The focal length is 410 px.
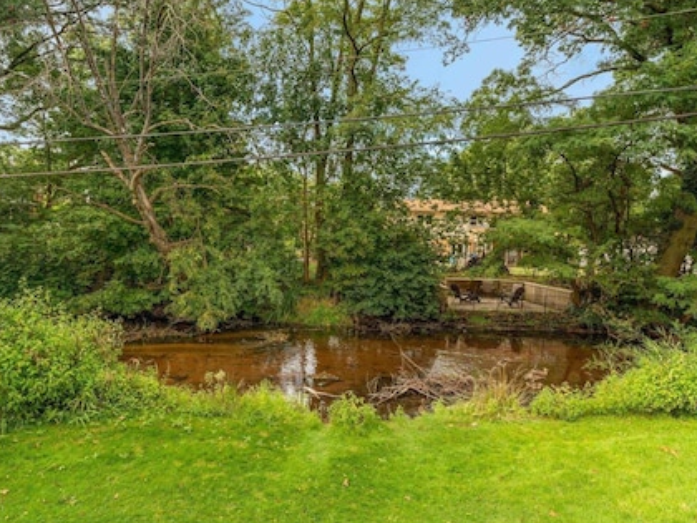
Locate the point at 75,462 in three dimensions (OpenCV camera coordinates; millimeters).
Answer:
(-2620, 1918, 3546)

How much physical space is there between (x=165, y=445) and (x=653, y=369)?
20.1 feet

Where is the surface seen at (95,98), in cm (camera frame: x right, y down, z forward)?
(-627, -401, 938)

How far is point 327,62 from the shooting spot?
479 inches

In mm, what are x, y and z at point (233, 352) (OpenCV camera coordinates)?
(-2744, 2124, 9173)

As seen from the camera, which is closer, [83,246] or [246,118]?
[83,246]

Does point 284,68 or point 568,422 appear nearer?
point 568,422

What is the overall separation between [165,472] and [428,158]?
10.9 meters

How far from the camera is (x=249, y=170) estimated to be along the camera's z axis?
11.7m

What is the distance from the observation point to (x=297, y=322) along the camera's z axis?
1164 centimetres

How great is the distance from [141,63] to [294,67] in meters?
4.63

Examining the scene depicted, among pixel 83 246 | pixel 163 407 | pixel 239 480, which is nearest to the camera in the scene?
pixel 239 480

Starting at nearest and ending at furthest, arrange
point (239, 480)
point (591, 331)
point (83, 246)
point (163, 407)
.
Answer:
point (239, 480) → point (163, 407) → point (83, 246) → point (591, 331)

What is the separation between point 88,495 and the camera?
123 inches

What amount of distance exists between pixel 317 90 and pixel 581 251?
324 inches

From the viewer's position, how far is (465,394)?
692 centimetres

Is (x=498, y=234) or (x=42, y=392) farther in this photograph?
(x=498, y=234)

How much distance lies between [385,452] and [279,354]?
538 centimetres

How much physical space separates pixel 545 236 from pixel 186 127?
927 cm

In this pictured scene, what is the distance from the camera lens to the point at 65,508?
9.64 feet

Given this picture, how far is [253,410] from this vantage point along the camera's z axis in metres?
5.04

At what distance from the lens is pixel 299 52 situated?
11.9 meters

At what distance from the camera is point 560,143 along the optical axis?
889cm
